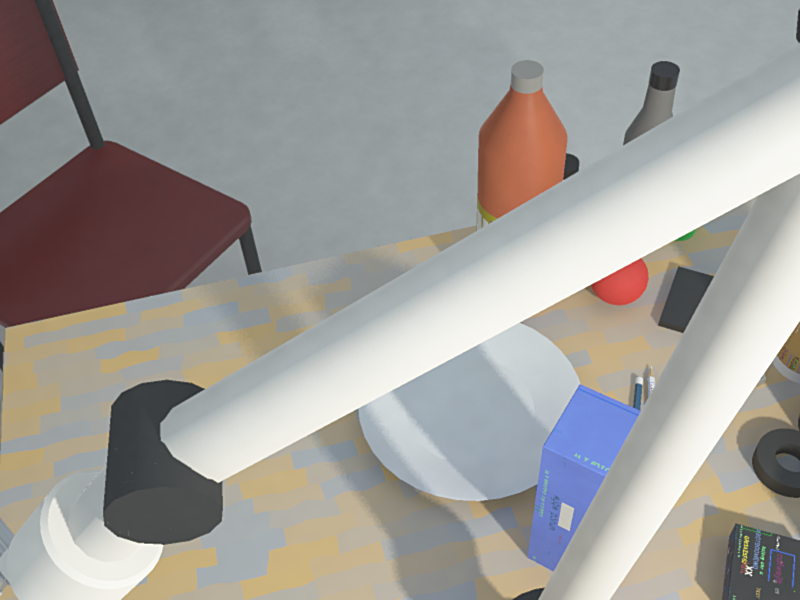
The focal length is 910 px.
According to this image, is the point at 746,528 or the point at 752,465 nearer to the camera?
the point at 746,528

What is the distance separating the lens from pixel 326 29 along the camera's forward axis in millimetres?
2874

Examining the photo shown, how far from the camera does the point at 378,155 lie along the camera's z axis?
2464 mm

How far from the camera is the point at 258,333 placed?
3.455ft

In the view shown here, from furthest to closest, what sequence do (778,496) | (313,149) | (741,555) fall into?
1. (313,149)
2. (778,496)
3. (741,555)

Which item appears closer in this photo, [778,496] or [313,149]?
[778,496]

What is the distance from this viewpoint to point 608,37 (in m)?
2.770

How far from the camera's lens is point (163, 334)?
105.9 centimetres

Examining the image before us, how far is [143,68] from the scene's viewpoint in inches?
109.58

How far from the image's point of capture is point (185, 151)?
2515 millimetres

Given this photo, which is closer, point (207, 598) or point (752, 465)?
point (207, 598)

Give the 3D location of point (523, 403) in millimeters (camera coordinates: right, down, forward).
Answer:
(132, 110, 967)

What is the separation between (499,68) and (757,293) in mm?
2406

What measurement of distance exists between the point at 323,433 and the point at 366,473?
0.068m

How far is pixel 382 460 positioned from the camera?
35.82 inches

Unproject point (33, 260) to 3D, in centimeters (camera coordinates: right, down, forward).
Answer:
(-65.5, -7.1, 161.9)

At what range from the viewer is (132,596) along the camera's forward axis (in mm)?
853

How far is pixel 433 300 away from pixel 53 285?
1357mm

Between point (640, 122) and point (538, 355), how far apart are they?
0.929 ft

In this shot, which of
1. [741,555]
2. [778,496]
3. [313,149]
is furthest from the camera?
[313,149]

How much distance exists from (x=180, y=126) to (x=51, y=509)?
88.50 inches

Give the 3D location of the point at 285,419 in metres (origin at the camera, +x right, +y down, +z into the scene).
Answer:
(-0.050, 0.053, 0.398)

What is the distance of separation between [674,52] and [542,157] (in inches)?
80.52
